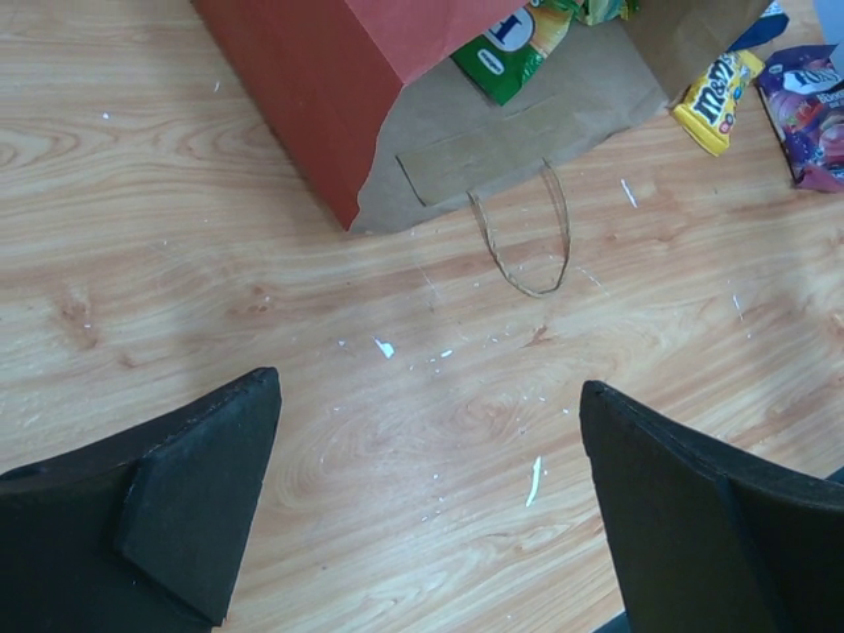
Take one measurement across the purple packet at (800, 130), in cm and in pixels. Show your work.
Real size ≈ 15.0 cm
Edges: (800, 46), (800, 187)
Apparent size = 187 - 46 = 141 px
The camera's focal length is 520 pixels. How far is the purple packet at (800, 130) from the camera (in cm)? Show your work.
Depth = focal length · real size / apparent size = 520 · 15.0 / 141 = 55.3 cm
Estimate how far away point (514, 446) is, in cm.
35.1
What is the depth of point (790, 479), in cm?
7.9
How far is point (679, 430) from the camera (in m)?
0.103
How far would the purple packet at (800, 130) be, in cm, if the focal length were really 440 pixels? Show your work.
Depth = focal length · real size / apparent size = 440 · 15.0 / 141 = 46.8 cm
